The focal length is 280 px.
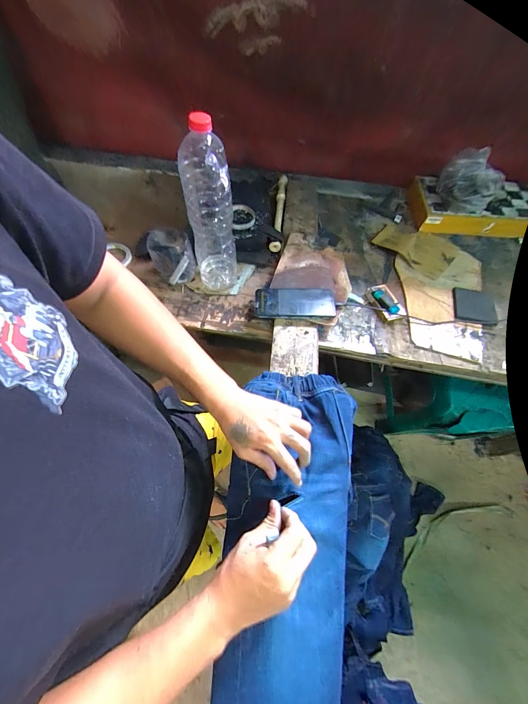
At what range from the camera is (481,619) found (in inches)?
42.43

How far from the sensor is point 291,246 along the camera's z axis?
2.225 ft

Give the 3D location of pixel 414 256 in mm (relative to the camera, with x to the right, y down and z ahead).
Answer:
(399, -255, 738)

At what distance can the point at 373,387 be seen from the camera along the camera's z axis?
1.42 metres

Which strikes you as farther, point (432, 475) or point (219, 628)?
point (432, 475)

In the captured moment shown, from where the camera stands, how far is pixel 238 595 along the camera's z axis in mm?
306

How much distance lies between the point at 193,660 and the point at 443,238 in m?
0.99

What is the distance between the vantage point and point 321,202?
838 mm

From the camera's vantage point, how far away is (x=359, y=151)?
896mm

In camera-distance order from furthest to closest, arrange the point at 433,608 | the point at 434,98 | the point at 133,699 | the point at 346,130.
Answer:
1. the point at 433,608
2. the point at 346,130
3. the point at 434,98
4. the point at 133,699

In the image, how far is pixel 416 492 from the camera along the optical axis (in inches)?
49.31

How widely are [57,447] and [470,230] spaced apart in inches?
40.45

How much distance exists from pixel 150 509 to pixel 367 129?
3.521ft

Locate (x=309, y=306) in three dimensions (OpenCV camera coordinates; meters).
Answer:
(0.096, -0.097, 0.587)

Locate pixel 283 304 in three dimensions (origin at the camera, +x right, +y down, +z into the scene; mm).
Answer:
(41, -102, 596)

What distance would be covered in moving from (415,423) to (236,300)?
0.89 metres

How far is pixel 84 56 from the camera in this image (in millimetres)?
814

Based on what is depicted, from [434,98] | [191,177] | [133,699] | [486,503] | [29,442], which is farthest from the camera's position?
[486,503]

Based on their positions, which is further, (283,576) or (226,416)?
(226,416)

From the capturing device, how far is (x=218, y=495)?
1.23m

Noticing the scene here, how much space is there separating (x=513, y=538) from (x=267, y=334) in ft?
5.05

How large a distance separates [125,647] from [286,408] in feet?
1.03
